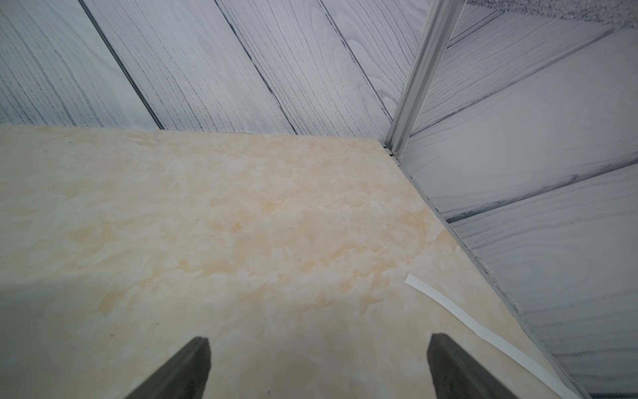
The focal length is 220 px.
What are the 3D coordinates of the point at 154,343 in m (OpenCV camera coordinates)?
(-0.113, 0.088, 0.157)

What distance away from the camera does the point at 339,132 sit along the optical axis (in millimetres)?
443

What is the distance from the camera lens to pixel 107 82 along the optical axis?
0.32m

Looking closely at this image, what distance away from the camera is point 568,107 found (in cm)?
24.0

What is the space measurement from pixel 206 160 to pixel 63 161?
15.6 cm

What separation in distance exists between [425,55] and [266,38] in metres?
0.26

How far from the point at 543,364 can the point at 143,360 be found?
0.31 m

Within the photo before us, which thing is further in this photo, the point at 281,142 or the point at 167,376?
the point at 281,142

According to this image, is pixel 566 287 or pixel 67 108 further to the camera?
pixel 67 108

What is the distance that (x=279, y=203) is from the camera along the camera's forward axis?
0.27m

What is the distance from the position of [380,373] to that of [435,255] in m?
0.14

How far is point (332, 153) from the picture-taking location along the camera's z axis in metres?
0.38

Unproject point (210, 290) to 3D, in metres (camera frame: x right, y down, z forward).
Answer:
(-0.089, 0.064, 0.189)

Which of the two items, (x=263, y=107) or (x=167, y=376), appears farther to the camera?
(x=263, y=107)

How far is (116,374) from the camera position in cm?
14.2

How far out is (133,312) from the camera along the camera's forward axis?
16.8cm

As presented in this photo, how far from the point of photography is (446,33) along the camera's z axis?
347mm
